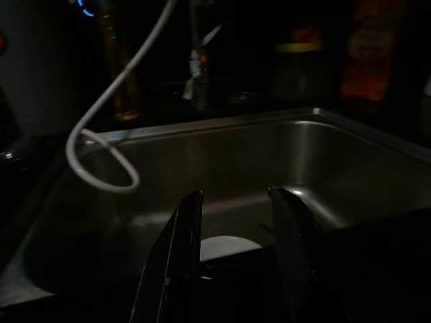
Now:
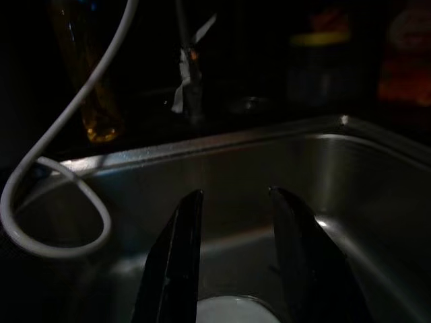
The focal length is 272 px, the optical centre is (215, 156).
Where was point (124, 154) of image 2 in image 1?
[145, 129]
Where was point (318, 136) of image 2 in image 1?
[296, 122]
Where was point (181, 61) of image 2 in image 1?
[191, 59]
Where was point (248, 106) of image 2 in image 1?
[243, 98]
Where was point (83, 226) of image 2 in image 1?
[112, 183]
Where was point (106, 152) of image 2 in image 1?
[131, 127]
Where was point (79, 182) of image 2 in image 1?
[112, 148]
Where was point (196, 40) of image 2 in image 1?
[205, 43]
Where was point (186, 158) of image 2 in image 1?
[193, 134]
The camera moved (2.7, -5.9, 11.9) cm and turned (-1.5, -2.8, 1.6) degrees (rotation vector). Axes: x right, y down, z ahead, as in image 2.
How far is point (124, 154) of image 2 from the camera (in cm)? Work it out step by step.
Same point in image 1: (145, 129)
Lens distortion: small
Without the rotation = (145, 129) rotated by (1.5, 2.8, -1.6) degrees = (158, 124)
Shift in x = 158 - 124 = 34 px
Pixels from centre = 158 - 215 = -57 px
Depth = (focal length × move right - pixels from centre × move ahead) / shift = (272 × 2.7 - (-57) × 11.9) / 34 = (734.4 - (-678.3)) / 34 = 1412.7 / 34 = 41.6 cm
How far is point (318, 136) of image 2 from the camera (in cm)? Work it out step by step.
Same point in image 1: (296, 122)
Lens distortion: small
Without the rotation = (296, 122) rotated by (1.5, 2.8, -1.6) degrees = (310, 112)
Shift in y = 112 - 136 = -24 px
Pixels from centre = 112 - 156 = -44 px
Depth = (focal length × move down - pixels from centre × move ahead) / shift = (272 × (-5.9) - (-44) × 11.9) / (-24) = (-1604.8 - (-523.6)) / (-24) = -1081.2 / (-24) = 45.1 cm
